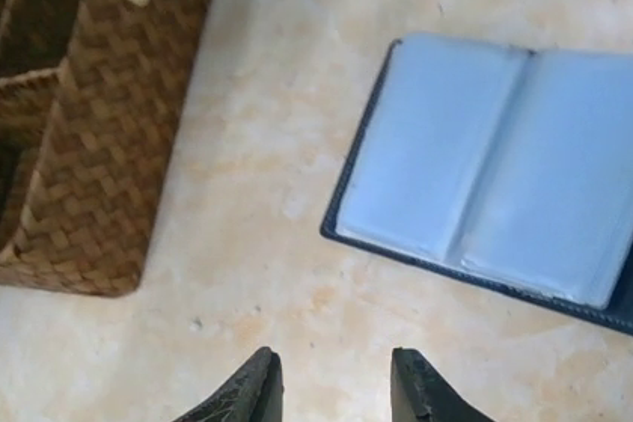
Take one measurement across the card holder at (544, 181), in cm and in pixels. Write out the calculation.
True size ≈ 9.9 cm
Edges: (500, 291), (576, 53)
Size in the image = sqrt((576 - 500)^2 + (291 - 53)^2) = 250 px
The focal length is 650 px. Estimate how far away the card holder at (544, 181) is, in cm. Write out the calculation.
Distance from the camera = focal length * true size / size in the image = 650 * 9.9 / 250 = 25.7 cm
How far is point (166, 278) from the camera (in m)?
0.379
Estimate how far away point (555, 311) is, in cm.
24.2
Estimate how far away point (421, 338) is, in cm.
27.6
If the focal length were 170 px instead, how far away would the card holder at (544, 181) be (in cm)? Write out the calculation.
Distance from the camera = focal length * true size / size in the image = 170 * 9.9 / 250 = 6.7 cm
